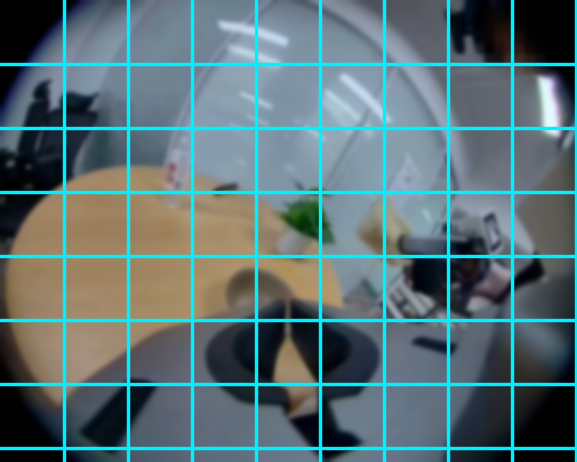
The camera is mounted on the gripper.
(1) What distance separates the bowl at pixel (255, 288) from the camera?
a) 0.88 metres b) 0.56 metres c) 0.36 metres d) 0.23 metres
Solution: d
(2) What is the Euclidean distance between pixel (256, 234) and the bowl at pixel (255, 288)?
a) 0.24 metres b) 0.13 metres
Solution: a
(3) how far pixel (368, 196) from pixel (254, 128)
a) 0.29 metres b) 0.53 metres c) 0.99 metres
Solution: c
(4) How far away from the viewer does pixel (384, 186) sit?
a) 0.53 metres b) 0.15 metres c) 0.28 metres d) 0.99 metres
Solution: d
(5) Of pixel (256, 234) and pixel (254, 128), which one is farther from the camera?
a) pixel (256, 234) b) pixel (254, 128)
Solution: b
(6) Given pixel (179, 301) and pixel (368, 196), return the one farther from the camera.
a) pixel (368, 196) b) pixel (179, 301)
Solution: a
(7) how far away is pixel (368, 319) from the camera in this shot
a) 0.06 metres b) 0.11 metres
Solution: a
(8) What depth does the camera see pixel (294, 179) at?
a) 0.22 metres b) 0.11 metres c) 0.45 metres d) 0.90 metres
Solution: d
